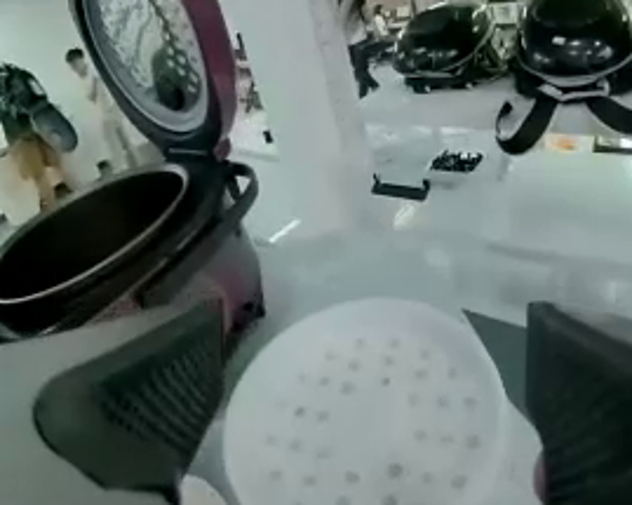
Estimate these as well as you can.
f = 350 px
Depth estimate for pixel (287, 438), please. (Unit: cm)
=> 34.0 cm.
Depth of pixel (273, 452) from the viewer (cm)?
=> The depth is 32.9 cm.
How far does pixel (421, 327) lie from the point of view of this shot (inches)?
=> I'd estimate 14.0 in.
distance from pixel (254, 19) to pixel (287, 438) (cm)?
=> I get 102.8 cm.
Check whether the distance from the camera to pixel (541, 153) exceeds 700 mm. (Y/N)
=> Y
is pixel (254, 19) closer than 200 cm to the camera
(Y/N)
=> Y
